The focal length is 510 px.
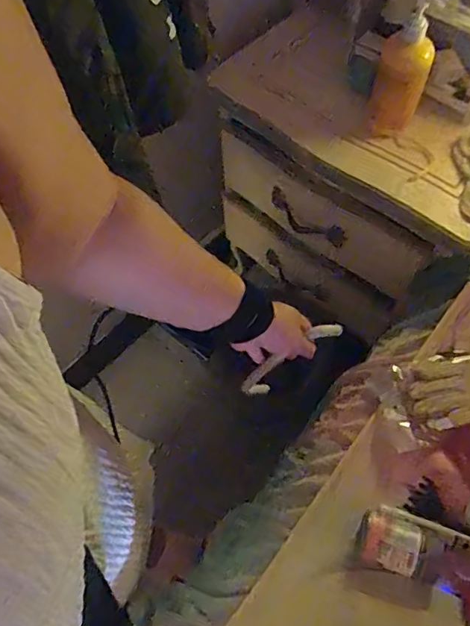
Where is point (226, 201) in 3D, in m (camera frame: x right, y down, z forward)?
(-0.016, -0.228, 1.031)

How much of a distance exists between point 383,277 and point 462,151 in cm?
23.7

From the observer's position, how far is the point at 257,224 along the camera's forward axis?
3.286 feet

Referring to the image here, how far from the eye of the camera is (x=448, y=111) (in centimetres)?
78.4

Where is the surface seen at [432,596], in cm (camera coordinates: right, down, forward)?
(21.3, 30.4, 55.4)

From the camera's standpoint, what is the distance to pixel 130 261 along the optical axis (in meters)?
0.385

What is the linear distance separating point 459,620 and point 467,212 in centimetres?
50.1

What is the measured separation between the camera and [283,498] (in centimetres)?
65.5

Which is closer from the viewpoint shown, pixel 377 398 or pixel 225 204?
pixel 377 398

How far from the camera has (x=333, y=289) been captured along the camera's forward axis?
96.7 centimetres

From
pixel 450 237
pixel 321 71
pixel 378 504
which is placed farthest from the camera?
pixel 321 71

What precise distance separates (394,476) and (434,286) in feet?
1.066

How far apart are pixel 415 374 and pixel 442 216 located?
228 mm

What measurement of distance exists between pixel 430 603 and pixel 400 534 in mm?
70

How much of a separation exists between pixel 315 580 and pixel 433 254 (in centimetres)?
47.7

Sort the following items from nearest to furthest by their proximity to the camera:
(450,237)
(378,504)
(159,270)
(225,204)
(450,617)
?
(159,270) → (450,617) → (378,504) → (450,237) → (225,204)

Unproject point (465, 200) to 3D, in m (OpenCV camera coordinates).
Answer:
(0.328, -0.161, 0.710)

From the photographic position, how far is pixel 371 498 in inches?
24.68

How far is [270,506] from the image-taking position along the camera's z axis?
25.69 inches

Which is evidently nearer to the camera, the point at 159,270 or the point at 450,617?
the point at 159,270

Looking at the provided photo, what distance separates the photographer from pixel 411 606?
1.809 feet

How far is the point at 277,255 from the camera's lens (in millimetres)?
1009

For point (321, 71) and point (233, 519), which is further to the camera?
point (321, 71)
